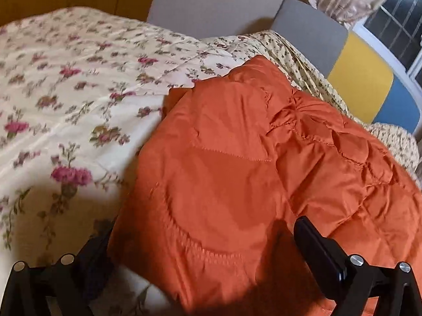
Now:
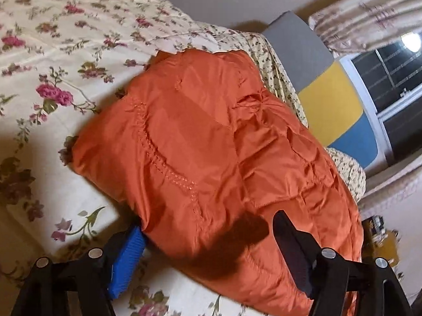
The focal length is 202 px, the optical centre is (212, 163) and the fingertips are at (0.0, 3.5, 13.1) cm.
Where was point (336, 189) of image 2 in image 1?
[397, 182]
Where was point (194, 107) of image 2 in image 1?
[221, 157]
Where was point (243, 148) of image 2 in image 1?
[289, 180]
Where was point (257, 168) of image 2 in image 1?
[309, 198]
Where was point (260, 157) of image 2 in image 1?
[310, 184]
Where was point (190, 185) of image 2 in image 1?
[234, 260]
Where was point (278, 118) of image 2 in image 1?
[319, 123]
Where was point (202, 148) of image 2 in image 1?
[241, 204]
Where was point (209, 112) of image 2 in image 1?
[240, 154]
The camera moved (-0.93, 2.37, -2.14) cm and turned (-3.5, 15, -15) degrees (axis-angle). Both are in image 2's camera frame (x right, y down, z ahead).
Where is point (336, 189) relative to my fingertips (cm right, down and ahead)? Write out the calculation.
In image 1: (397, 182)
Lens distortion: too large to triangulate
Estimated depth ≈ 21.1 cm
Right of the camera ≈ 15.3 cm
Down from the camera ≈ 3.2 cm
From the fingertips = (right, down, depth) - fingertips = (15.3, 3.2, 21.1) - (0.0, 3.5, 13.1) = (15.3, -0.3, 8.0) cm
Between the fingers? no
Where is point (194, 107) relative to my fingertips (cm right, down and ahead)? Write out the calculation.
In image 1: (221, 157)
Lens distortion: small
Without the rotation = (221, 157) rotated by (3.5, -15, 15) degrees = (171, 140)
Disparity in y = 140 - 107 = 33 px
Pixels from centre = 140 - 163 = -23 px
Depth = (focal length · move down - pixels from centre · move ahead) / disparity = (202 · 2.37 - (-23) · (-2.14)) / 33 = (478.74 - 49.22) / 33 = 429.52 / 33 = 13.0 cm
Right of the camera = (x - centre x) · depth / focal length = (194 - 212) · 13.0 / 202 = -1.2 cm
Down from the camera = (y - centre y) · depth / focal length = (107 - 163) · 13.0 / 202 = -3.6 cm
From the fingertips = (right, down, depth) - fingertips = (-1.2, -3.6, 13.0) - (0.0, 3.5, 13.1) = (-1.2, -7.1, -0.1) cm
Between the fingers? no
